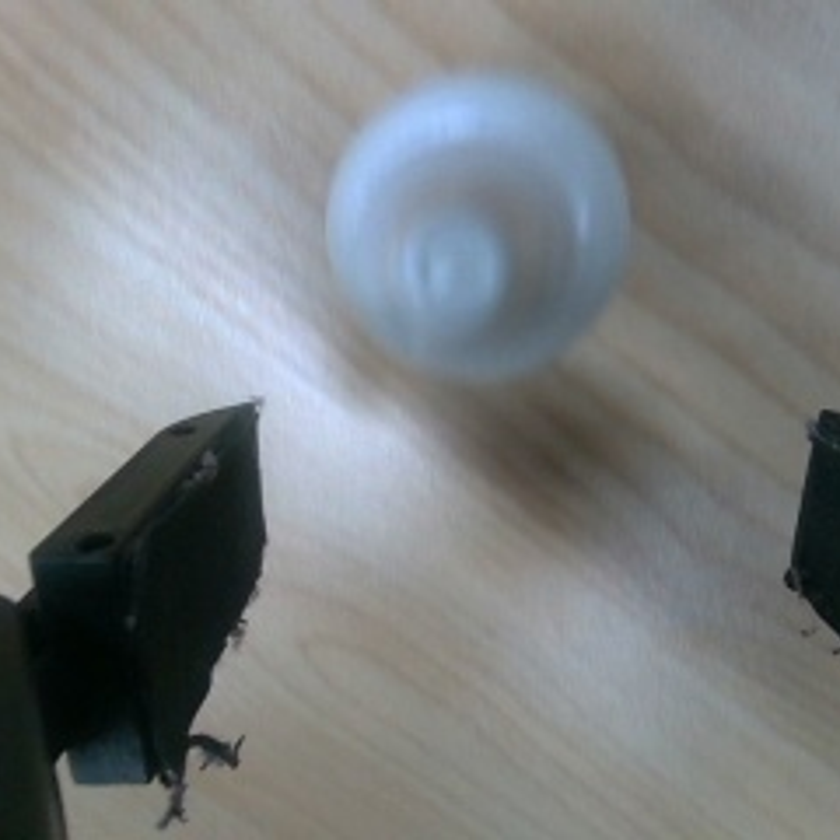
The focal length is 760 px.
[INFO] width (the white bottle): 4.8 centimetres.
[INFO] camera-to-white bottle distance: 12.4 centimetres.
